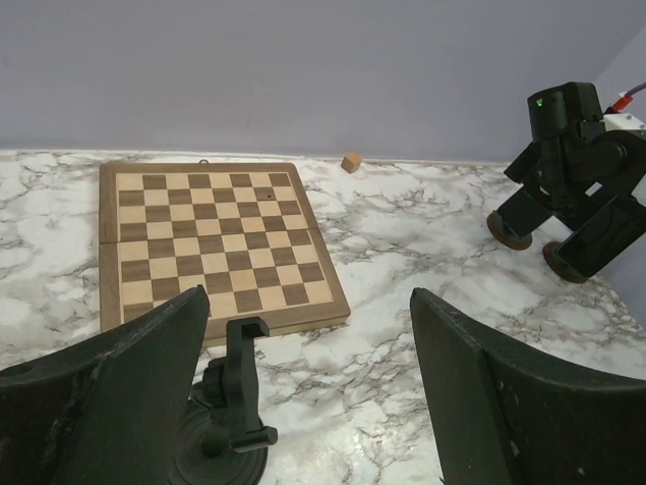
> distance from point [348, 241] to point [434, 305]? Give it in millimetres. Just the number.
508
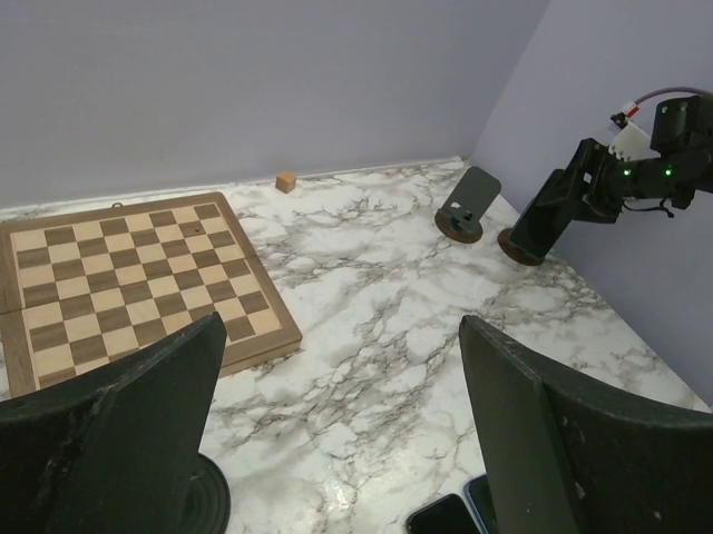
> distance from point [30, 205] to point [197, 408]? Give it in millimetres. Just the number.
634
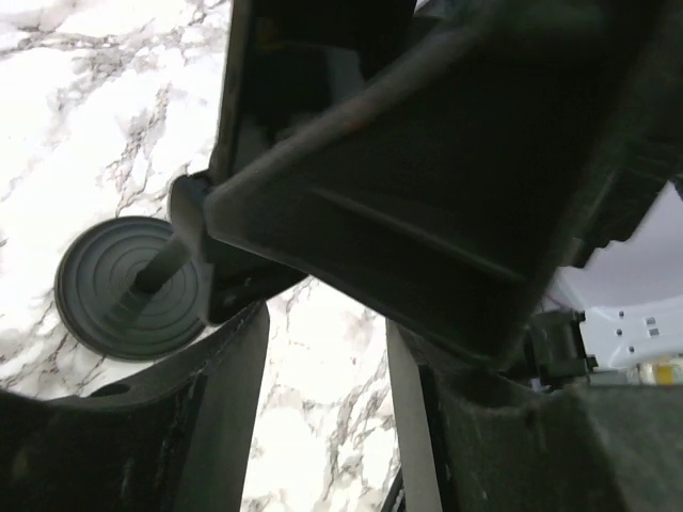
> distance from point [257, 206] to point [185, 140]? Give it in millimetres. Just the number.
328
